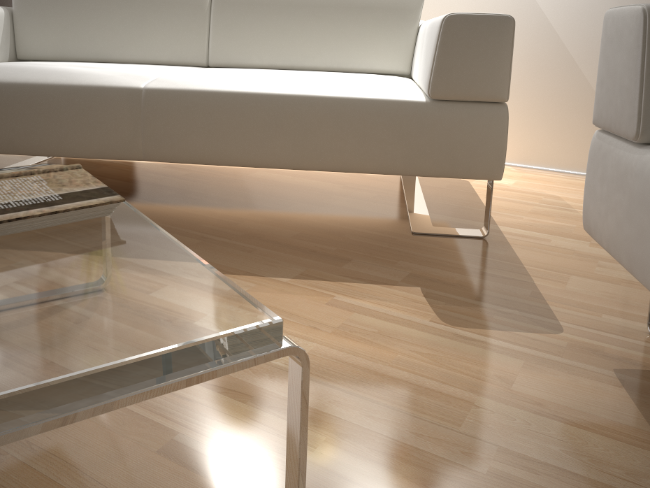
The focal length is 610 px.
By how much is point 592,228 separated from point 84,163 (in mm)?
1892

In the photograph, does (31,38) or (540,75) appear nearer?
(31,38)

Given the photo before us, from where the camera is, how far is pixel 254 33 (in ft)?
6.46

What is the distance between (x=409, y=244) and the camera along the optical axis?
1.58 meters

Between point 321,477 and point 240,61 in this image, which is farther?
point 240,61

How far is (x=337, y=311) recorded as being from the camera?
120 cm

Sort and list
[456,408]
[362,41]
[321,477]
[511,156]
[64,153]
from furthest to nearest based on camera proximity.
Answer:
[511,156] > [362,41] > [64,153] > [456,408] > [321,477]

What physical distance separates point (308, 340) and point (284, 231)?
59 cm

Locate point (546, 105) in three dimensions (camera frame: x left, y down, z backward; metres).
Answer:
(-0.90, -0.55, -2.44)

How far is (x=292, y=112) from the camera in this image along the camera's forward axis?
1.43 metres

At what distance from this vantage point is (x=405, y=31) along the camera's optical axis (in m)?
1.93

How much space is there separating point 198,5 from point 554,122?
147 cm

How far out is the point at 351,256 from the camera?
4.87 feet

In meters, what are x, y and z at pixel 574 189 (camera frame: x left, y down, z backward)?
(-0.90, -0.20, -2.22)

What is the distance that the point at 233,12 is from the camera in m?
1.96

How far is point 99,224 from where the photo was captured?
0.84 m

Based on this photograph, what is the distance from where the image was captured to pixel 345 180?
87.4 inches

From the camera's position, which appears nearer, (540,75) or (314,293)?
(314,293)

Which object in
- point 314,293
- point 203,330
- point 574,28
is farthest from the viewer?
point 574,28

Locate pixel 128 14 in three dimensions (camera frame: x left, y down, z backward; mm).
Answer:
(675, -778, -1987)

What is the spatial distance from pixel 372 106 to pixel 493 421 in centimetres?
77

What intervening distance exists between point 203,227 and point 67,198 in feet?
2.69

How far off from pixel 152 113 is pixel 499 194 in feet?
3.97
